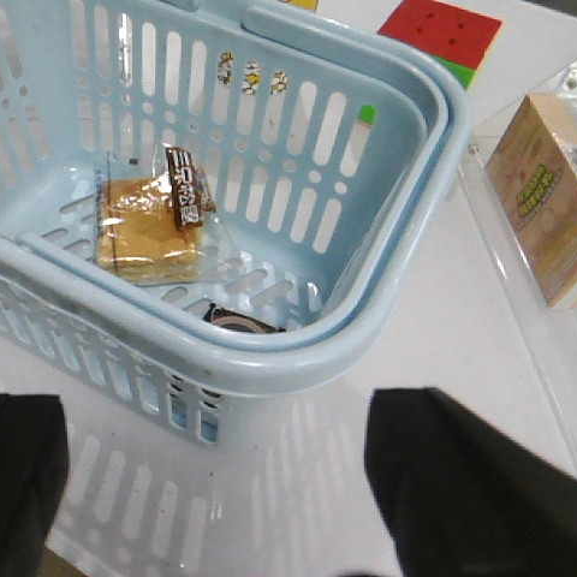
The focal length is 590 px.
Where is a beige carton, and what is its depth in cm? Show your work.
Location: (537, 177)
Opposite edges: (539, 94), (539, 289)
Apparent size = 289 - 94 = 195 px
True size: about 15.4 cm
Depth = focal length * true size / apparent size = 590 * 15.4 / 195 = 46.6 cm
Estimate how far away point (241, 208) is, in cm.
45.5
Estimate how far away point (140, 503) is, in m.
0.357
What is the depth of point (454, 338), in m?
0.440
